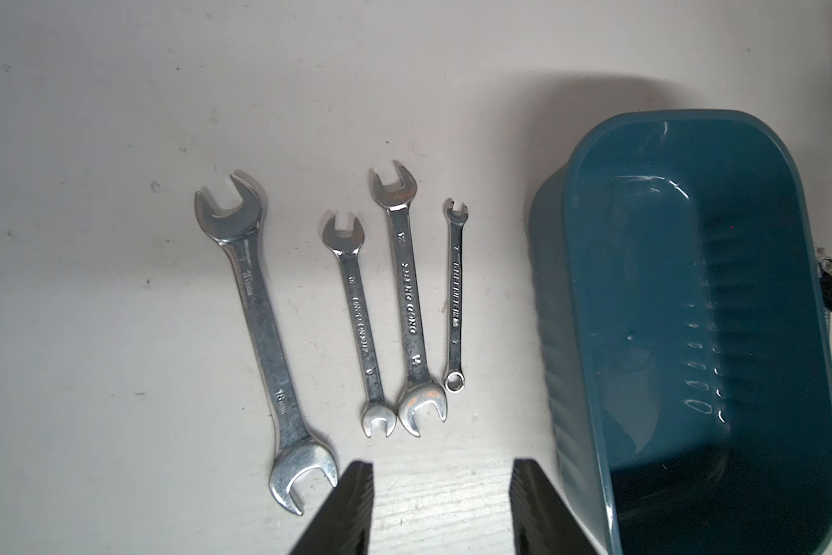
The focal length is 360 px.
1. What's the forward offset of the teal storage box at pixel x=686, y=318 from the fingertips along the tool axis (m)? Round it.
0.16 m or so.
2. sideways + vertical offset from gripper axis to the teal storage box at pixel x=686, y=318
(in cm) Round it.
You'd move 18 cm to the right and 6 cm down.
